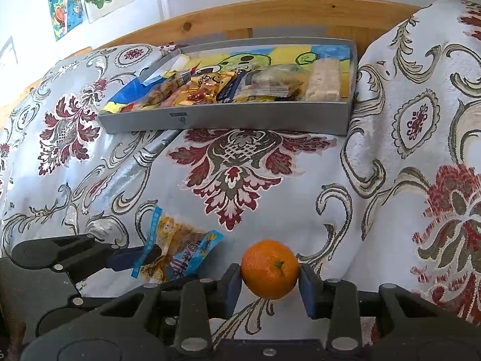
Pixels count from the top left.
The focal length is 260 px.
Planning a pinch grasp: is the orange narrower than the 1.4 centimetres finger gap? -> No.
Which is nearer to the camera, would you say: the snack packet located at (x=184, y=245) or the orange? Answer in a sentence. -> The orange is closer.
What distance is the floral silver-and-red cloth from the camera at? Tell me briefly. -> Somewhere near 13.9 centimetres.
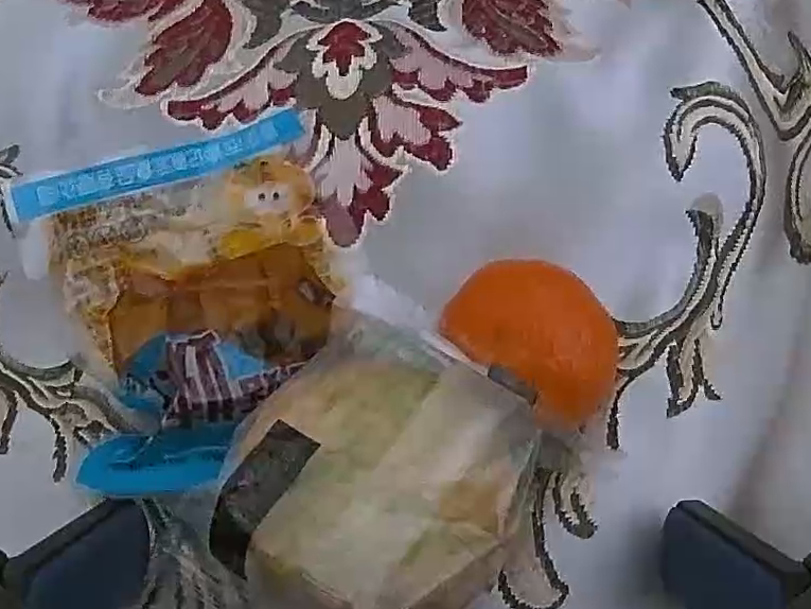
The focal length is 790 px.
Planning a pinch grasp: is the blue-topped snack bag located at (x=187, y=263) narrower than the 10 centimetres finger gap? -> Yes.
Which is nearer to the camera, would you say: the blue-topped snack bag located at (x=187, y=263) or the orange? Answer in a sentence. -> The orange is closer.
